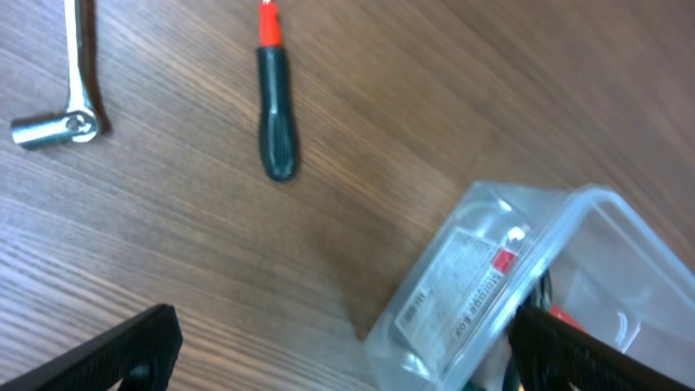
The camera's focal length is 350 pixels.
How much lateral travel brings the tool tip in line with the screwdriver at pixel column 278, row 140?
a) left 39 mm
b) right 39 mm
a
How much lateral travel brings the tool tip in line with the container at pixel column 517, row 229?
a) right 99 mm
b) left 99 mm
a
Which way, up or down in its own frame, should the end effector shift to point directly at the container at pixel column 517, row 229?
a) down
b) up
a
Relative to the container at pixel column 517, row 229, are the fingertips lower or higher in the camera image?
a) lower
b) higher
a
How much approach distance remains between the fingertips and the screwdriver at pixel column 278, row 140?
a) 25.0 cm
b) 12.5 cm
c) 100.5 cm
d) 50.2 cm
b
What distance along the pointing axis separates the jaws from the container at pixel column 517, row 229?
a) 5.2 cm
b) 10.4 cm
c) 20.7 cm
b
